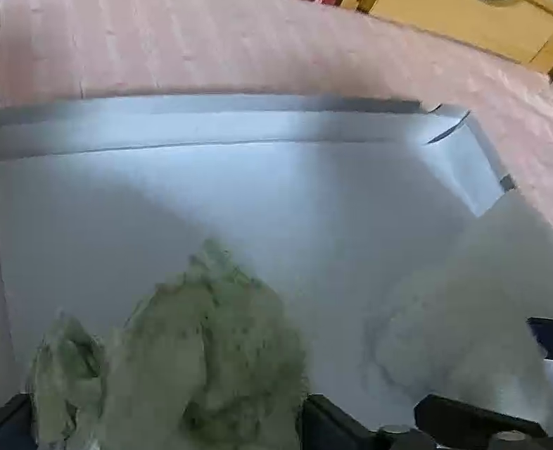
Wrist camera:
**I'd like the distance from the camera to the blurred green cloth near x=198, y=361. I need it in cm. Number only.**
11.8

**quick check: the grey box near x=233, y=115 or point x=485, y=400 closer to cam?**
point x=485, y=400

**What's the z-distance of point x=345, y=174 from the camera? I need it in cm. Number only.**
28.2

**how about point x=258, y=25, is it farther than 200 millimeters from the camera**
yes

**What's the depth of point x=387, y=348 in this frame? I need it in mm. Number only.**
220

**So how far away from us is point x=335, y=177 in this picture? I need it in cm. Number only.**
27.8

